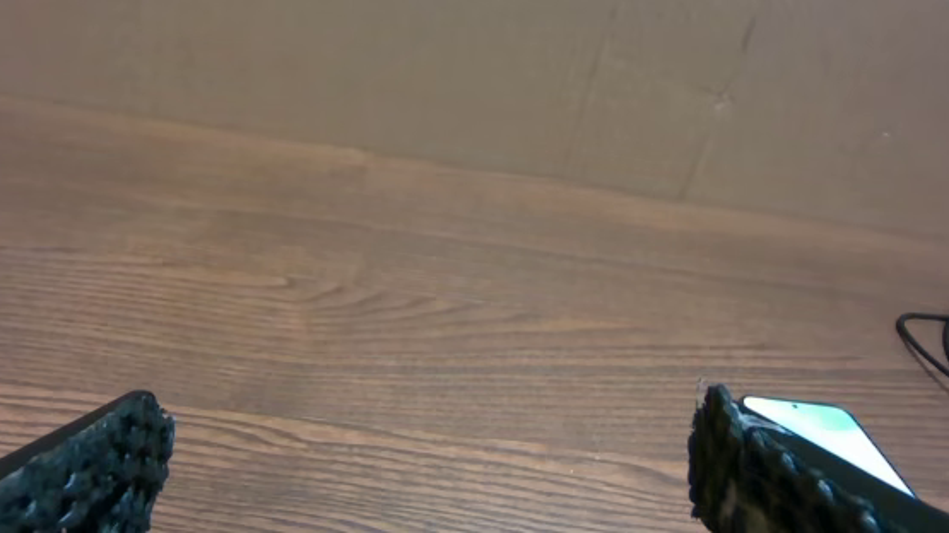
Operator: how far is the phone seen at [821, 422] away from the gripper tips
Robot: Around 36.1 centimetres to the phone seen at [821, 422].
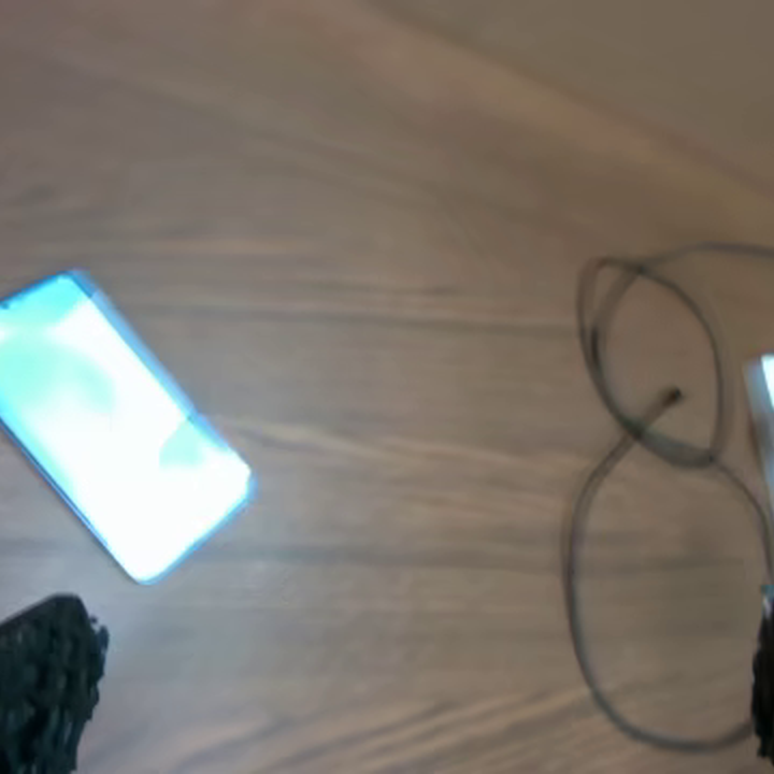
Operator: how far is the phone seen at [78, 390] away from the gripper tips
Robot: Around 32.6 centimetres to the phone seen at [78, 390].
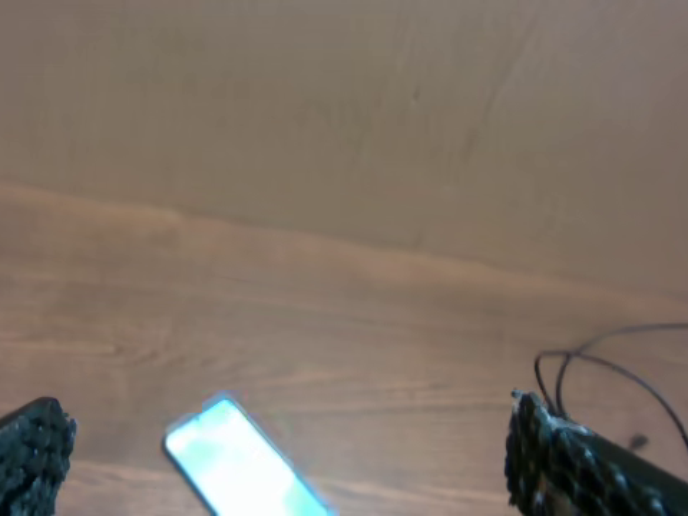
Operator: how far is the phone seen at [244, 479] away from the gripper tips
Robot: Around 34.6 centimetres to the phone seen at [244, 479].
